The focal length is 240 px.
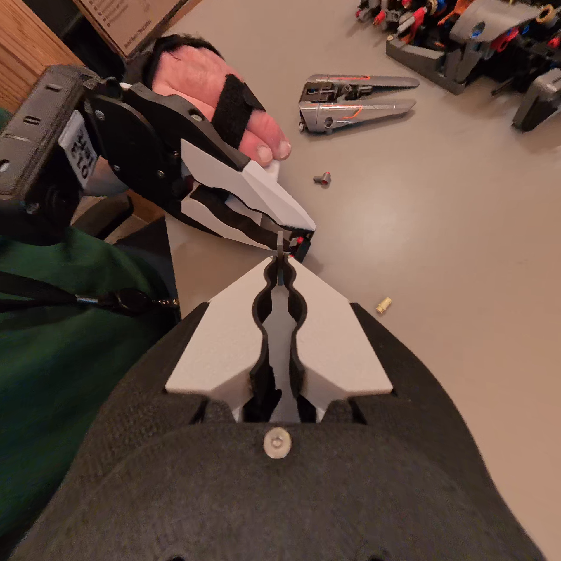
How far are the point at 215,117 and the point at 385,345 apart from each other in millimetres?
161

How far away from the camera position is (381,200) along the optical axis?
0.653ft

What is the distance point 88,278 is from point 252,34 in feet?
1.376

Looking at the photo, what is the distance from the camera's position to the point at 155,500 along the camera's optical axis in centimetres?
4.2

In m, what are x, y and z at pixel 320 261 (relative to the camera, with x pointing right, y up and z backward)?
(0.034, 0.016, -0.202)

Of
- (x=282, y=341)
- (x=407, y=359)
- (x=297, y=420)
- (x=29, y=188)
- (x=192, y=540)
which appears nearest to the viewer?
(x=192, y=540)

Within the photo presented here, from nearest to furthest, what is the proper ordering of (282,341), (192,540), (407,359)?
(192,540) < (407,359) < (282,341)

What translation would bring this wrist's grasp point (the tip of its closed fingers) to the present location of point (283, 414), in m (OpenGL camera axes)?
(0.002, -0.114, -0.022)

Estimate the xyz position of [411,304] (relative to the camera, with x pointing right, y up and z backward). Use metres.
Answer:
(0.092, -0.017, -0.166)

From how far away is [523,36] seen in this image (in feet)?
0.564

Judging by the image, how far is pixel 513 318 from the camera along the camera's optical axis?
0.143 metres

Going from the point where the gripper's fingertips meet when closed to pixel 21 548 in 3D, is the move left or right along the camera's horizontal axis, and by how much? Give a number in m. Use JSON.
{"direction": "left", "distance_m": 0.044}

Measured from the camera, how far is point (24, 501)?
154mm

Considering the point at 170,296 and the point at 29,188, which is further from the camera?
the point at 170,296

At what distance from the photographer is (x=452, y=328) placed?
0.502 ft

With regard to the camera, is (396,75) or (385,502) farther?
(396,75)

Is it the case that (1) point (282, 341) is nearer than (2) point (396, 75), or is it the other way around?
(1) point (282, 341)

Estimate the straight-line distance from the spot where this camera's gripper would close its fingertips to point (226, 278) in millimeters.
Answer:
98

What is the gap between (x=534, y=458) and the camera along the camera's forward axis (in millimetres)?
122

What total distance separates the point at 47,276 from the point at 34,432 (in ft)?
0.397

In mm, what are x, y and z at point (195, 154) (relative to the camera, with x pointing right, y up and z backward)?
(-53, 78, -146)

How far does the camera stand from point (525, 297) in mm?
144

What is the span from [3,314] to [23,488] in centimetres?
11.8

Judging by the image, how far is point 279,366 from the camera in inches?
7.35

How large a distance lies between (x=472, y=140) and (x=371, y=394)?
226 millimetres

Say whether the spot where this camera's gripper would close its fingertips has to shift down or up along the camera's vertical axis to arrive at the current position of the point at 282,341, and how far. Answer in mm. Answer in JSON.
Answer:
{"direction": "down", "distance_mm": 64}

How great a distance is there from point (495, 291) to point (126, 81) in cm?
26.7
